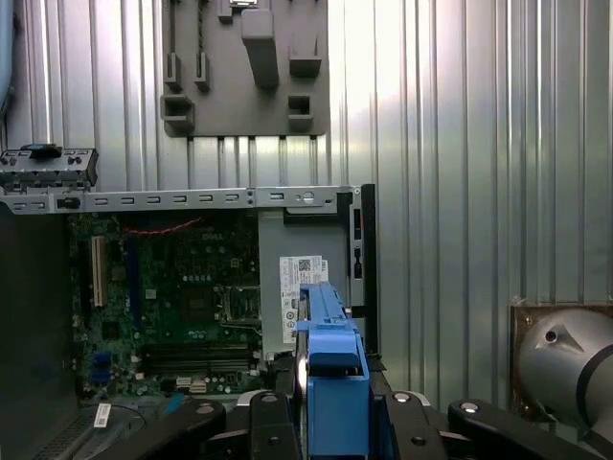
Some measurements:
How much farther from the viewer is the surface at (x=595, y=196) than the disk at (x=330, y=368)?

37.2 cm

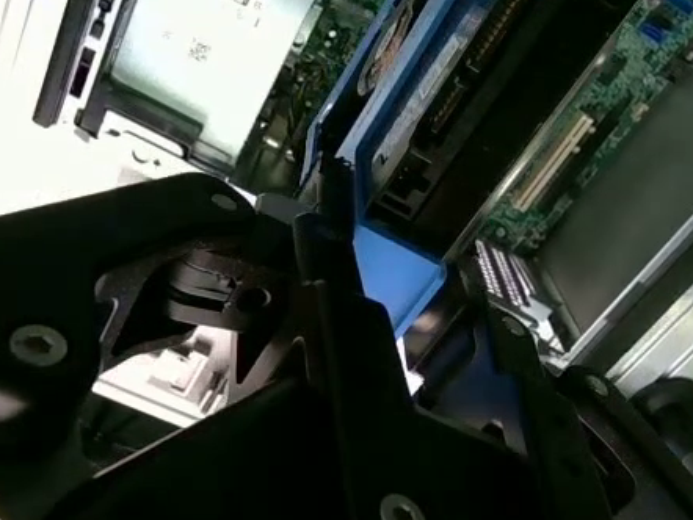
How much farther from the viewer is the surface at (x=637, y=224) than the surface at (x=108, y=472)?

32.5 cm

